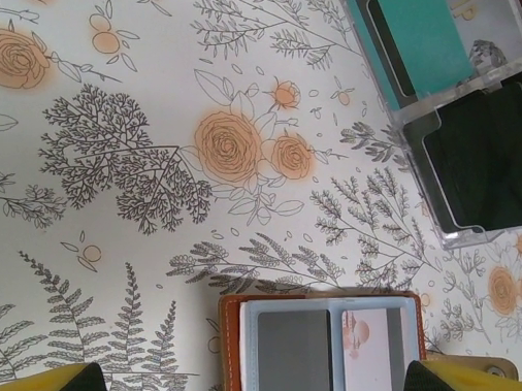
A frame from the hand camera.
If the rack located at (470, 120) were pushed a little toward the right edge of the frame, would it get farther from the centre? yes
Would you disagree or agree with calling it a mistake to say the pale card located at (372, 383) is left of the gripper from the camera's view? agree
